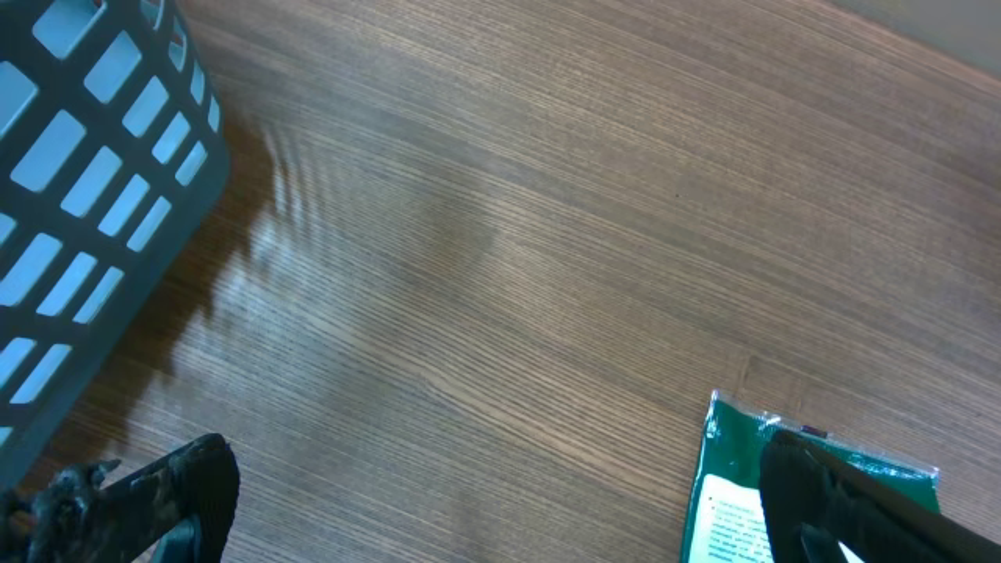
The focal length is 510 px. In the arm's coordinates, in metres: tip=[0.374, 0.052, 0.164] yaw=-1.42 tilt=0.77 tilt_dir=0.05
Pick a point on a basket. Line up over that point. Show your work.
Basket: at (78, 235)
Where the gripper would land: (464, 449)
Gap right in the image ≈ -0.150 m
Gap up in the image ≈ 0.074 m
Image right, in the arm's axes = (cos(yaw), sin(yaw)) = (cos(-1.42), sin(-1.42)) = (0.150, -0.989)
Image up, in the arm's axes = (-sin(yaw), cos(yaw)) = (0.989, 0.150)
Move = gap right × image right + gap up × image up = -0.150 × (0.150, -0.989) + 0.074 × (0.989, 0.150) = (0.051, 0.159) m
Target = tip + move = (0.374, 0.052) + (0.051, 0.159) = (0.425, 0.211) m
Length of the move = √(0.051² + 0.159²) = 0.167 m
Lined up before the move (within 0.02 m)? 0.167 ≥ 0.02, so no
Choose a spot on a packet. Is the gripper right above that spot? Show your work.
Packet: at (723, 488)
Where the gripper would land: (464, 449)
Gap right in the image ≈ 0.136 m
Gap up in the image ≈ -0.019 m
Image right, in the arm's axes = (cos(yaw), sin(yaw)) = (cos(-1.42), sin(-1.42)) = (0.150, -0.989)
Image up, in the arm's axes = (-sin(yaw), cos(yaw)) = (0.989, 0.150)
Move = gap right × image right + gap up × image up = 0.136 × (0.150, -0.989) + (-0.019) × (0.989, 0.150) = (0.002, -0.137) m
Target = tip + move = (0.374, 0.052) + (0.002, -0.137) = (0.376, -0.085) m
Length of the move = √(0.002² + (-0.137)²) = 0.137 m
Lined up (within 0.02 m)? 0.137 ≥ 0.02, so no
